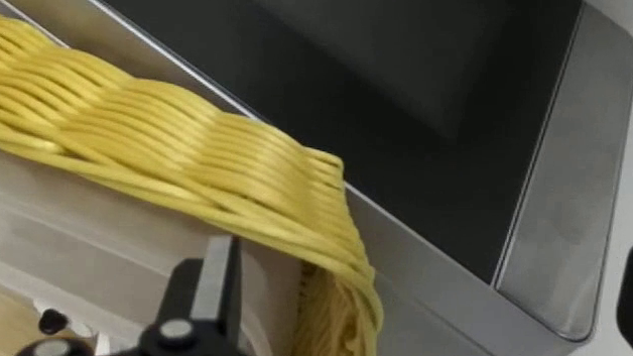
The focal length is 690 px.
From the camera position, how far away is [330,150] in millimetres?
239

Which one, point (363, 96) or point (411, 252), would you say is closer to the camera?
point (411, 252)

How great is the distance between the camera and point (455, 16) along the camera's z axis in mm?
339

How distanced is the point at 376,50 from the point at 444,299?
10.8cm

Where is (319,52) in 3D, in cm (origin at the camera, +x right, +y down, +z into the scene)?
(0.1, -4.9, 27.1)

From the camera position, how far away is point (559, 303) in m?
0.247

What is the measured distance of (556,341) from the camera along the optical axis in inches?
9.39

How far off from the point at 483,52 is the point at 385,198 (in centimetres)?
12.4

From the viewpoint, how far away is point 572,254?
0.878 ft

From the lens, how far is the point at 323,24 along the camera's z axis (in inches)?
11.18

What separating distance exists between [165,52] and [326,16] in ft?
0.272

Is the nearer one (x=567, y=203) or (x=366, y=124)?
(x=366, y=124)

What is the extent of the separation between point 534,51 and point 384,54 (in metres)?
0.101

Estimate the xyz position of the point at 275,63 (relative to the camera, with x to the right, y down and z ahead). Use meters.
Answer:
(-0.015, -0.042, 0.255)

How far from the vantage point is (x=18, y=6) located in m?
0.245

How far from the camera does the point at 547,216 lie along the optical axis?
27.5cm

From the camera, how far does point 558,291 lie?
0.251 meters

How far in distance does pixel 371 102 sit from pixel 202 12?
0.072 m

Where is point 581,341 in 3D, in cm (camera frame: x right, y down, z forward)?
(9.0, 5.6, 24.0)

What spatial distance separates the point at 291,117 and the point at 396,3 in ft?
0.357
